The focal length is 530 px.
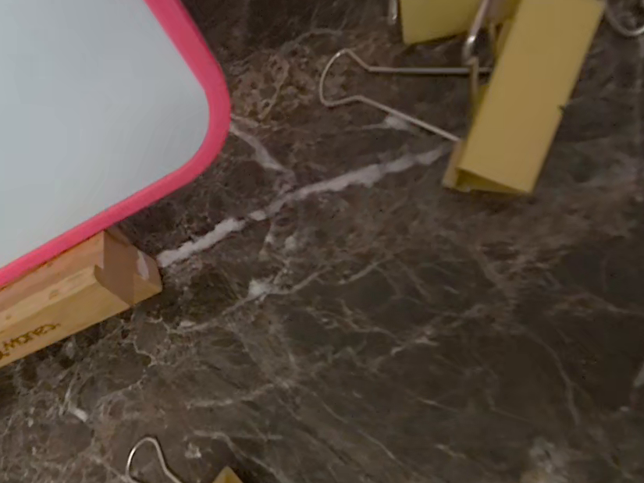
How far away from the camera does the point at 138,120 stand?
134mm

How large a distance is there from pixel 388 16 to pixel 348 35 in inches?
0.54

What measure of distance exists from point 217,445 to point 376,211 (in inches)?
3.84

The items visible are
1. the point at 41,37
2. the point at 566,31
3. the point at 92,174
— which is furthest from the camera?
the point at 566,31

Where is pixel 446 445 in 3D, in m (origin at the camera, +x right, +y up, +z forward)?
(0.035, -0.059, 0.181)

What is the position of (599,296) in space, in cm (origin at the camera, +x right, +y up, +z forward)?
(7.3, -1.5, 18.0)

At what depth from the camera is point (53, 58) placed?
0.114 m

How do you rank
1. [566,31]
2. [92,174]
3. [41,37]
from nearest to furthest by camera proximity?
[41,37] < [92,174] < [566,31]

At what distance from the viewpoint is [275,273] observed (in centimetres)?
19.8

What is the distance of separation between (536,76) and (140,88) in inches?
4.22

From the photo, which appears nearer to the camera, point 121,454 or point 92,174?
point 92,174

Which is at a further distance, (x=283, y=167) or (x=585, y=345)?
(x=283, y=167)

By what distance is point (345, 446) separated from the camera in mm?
186

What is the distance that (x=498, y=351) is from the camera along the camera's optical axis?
0.182m

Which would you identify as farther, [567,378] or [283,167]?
[283,167]

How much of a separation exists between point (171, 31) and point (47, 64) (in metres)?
0.031

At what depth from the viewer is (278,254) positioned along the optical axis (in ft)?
0.650

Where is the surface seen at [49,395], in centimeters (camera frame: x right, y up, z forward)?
(-11.9, -6.5, 20.9)

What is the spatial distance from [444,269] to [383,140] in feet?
0.147

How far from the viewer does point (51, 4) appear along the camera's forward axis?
105 millimetres

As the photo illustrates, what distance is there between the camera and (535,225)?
0.186 m

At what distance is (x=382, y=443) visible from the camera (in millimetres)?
184

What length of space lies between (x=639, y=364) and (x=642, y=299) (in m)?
0.016
